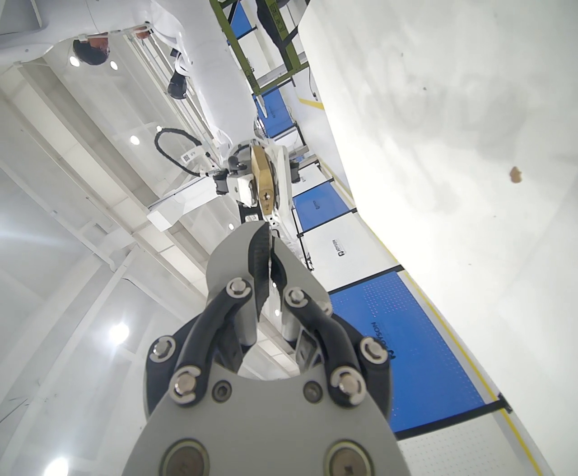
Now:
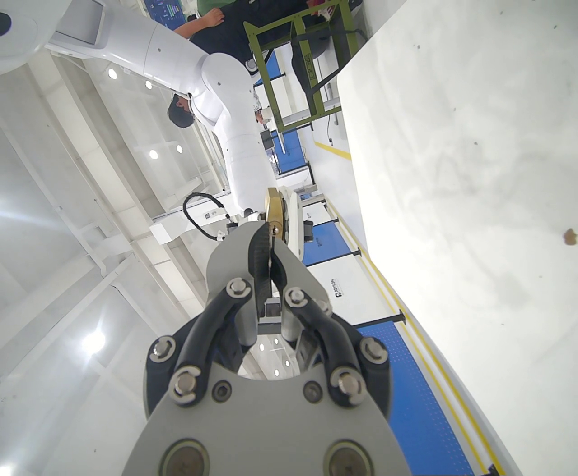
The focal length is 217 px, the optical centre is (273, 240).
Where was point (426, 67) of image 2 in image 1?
[372, 13]
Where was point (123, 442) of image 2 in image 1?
hidden
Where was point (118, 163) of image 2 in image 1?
[101, 156]
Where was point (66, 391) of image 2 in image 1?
[102, 380]
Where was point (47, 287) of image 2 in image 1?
[62, 290]
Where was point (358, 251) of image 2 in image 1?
[355, 208]
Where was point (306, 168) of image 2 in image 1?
[294, 129]
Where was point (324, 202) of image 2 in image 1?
[317, 162]
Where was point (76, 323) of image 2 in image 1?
[97, 318]
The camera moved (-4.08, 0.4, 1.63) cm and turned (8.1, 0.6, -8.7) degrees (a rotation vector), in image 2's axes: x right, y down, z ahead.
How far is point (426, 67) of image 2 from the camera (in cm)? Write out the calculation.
In image 1: (372, 13)
Lens distortion: too large to triangulate
Estimated depth ≈ 24.8 cm
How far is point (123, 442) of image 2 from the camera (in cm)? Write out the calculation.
In image 1: hidden, so can't triangulate
Estimated depth ≈ 272.0 cm
